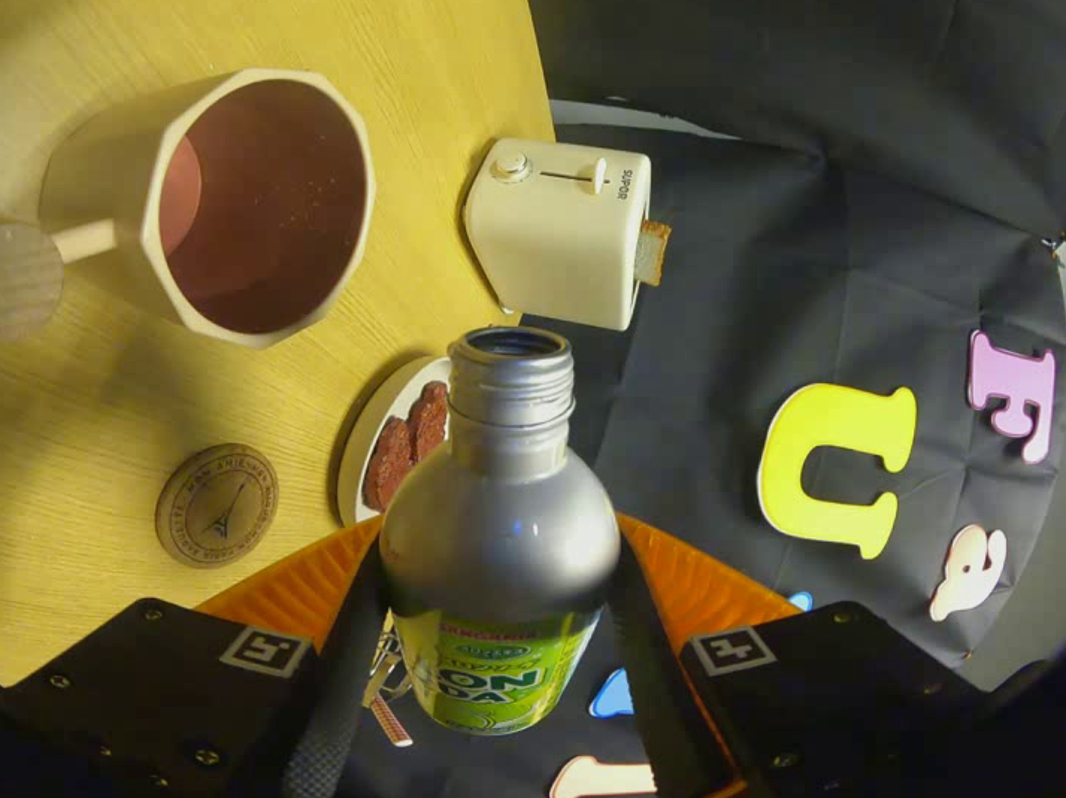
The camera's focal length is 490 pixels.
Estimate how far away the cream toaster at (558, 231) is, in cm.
43.4
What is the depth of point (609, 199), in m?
0.397
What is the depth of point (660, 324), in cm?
75.7
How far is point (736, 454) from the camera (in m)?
0.657
